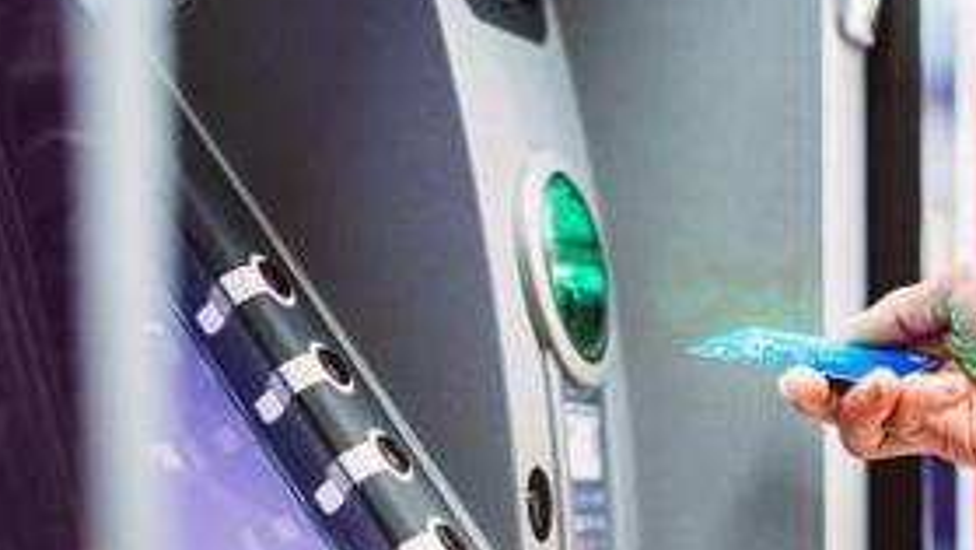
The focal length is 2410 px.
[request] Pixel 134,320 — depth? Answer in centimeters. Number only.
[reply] 57.2
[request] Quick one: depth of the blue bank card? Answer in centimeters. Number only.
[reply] 83.3
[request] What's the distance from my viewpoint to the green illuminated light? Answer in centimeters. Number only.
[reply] 88.4
